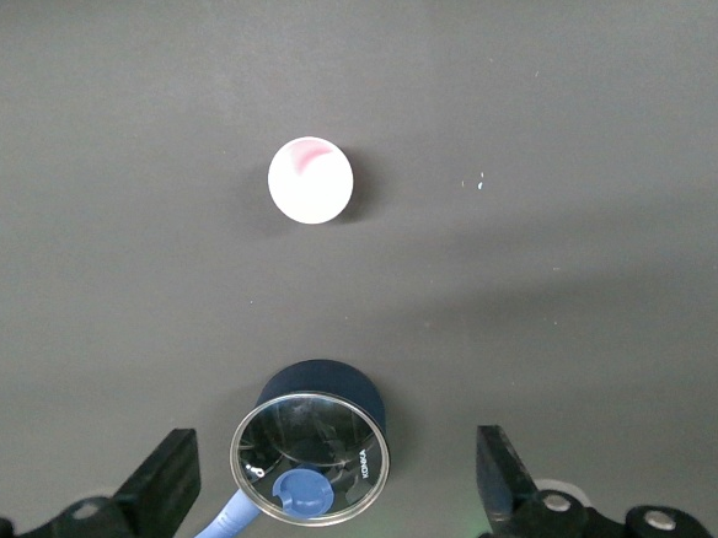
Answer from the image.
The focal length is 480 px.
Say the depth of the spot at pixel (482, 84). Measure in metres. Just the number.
0.468

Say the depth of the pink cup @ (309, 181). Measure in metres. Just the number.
0.460

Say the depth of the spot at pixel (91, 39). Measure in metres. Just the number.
0.475

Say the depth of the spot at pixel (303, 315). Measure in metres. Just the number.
0.546

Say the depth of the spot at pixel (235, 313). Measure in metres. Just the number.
0.550

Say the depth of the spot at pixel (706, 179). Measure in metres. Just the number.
0.482

